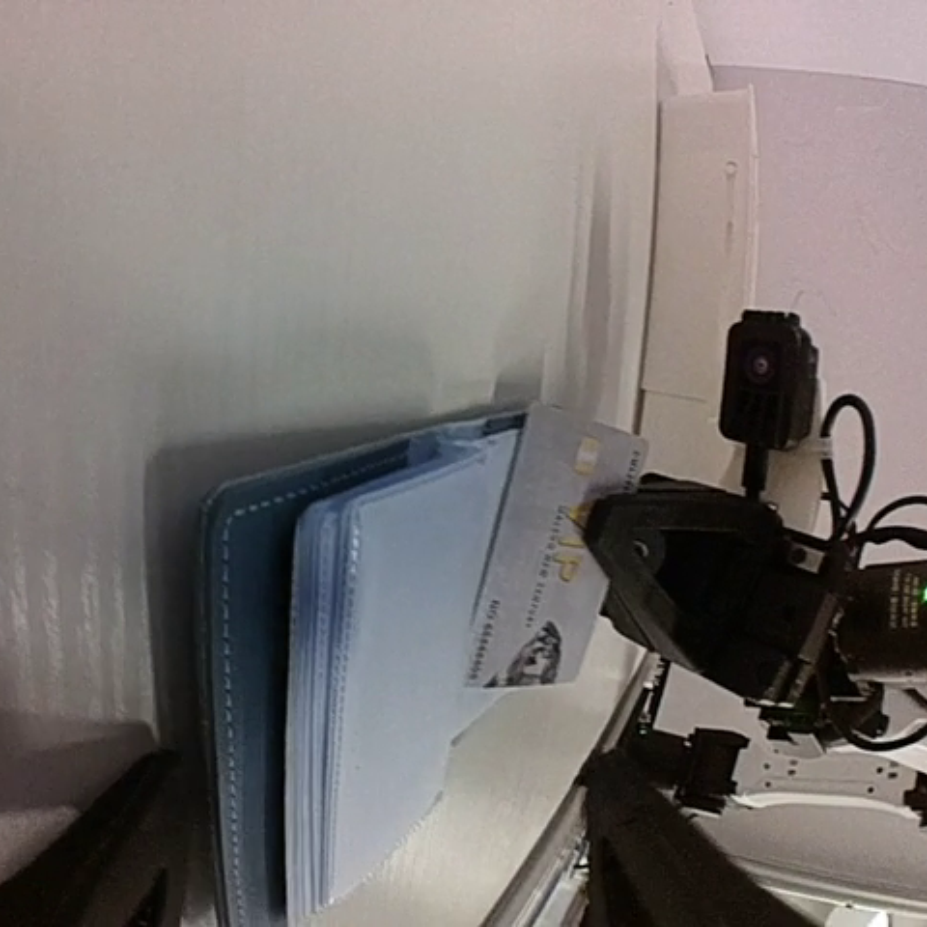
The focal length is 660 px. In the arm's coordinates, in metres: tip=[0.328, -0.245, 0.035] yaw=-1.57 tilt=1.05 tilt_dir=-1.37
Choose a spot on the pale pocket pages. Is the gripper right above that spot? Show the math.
Pale pocket pages: at (381, 676)
Going straight down, the gripper lands at: (290, 755)
Error right in the picture: about 0.025 m
Error up in the picture: about 0.003 m
Picture right, in the arm's axes = (cos(yaw), sin(yaw)) = (cos(-1.57), sin(-1.57)) = (0.001, -1.000)
Picture up, in the arm's axes = (-sin(yaw), cos(yaw)) = (1.000, 0.001)
Move = error right * picture right + error up * picture up = 0.025 * (0.001, -1.000) + 0.003 * (1.000, 0.001) = (0.003, -0.025) m
Target = tip + move = (0.328, -0.245) + (0.003, -0.025) = (0.331, -0.270) m
Distance to move = sqrt(0.003^2 + (-0.025)^2) = 0.025 m
Lined up (within 0.02 m)? 0.025 >= 0.02, so no
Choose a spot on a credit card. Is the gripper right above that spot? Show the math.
Credit card: at (555, 551)
Going straight down, the gripper lands at: (290, 755)
Error right in the picture: about 0.112 m
Error up in the picture: about -0.003 m
Picture right, in the arm's axes = (cos(yaw), sin(yaw)) = (cos(-1.57), sin(-1.57)) = (0.001, -1.000)
Picture up, in the arm's axes = (-sin(yaw), cos(yaw)) = (1.000, 0.001)
Move = error right * picture right + error up * picture up = 0.112 * (0.001, -1.000) + (-0.003) * (1.000, 0.001) = (-0.003, -0.112) m
Target = tip + move = (0.328, -0.245) + (-0.003, -0.112) = (0.325, -0.357) m
Distance to move = sqrt((-0.003)^2 + (-0.112)^2) = 0.112 m
Lined up (within 0.02 m)? 0.112 >= 0.02, so no
